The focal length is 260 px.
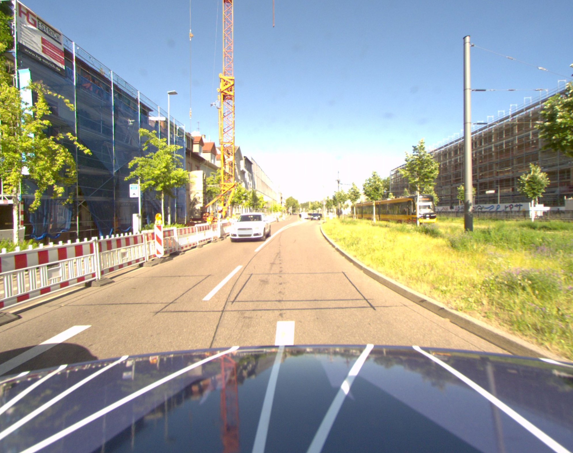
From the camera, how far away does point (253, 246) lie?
1322cm

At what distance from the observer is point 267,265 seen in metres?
8.26

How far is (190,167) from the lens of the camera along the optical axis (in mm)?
30163

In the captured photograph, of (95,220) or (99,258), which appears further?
(95,220)

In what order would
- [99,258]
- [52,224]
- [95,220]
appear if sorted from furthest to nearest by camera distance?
[95,220] > [52,224] > [99,258]

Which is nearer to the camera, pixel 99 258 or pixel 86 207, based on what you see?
pixel 99 258

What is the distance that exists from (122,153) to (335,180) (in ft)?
133

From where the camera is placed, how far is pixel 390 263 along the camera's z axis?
269 inches

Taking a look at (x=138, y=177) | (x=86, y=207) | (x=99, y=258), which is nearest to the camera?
(x=99, y=258)

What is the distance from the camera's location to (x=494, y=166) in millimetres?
57535

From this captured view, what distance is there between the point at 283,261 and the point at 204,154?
111 ft

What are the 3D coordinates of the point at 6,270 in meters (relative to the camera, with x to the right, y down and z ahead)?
(-4.61, 0.72, 4.26)

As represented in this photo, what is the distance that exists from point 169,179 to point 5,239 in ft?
26.2

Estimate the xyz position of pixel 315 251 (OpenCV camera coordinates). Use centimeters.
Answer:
(117, 99, 1067)

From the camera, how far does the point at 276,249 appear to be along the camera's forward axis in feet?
38.3

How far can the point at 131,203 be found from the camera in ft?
54.1

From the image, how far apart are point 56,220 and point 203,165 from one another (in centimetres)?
2195

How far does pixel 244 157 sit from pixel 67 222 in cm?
5032

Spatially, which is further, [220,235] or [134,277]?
[220,235]

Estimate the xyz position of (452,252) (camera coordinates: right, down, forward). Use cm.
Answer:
(490, 75, 784)

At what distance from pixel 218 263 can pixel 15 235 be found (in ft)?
25.2

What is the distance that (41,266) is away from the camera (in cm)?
490

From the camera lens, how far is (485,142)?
61.2 metres
